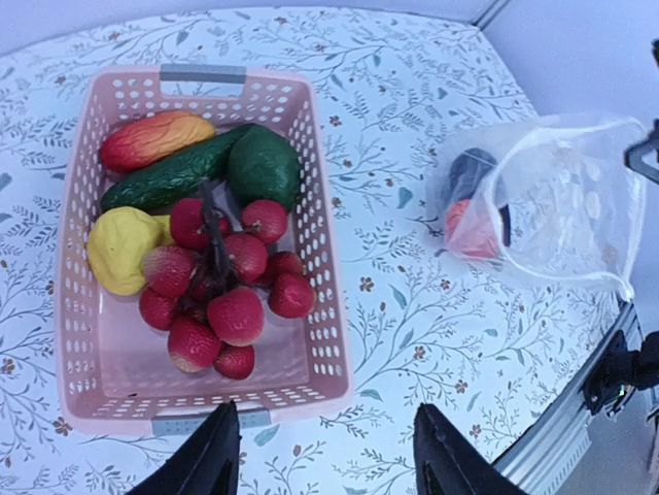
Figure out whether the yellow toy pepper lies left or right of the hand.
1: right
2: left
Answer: 2
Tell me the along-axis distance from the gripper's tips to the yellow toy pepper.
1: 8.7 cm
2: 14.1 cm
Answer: 2
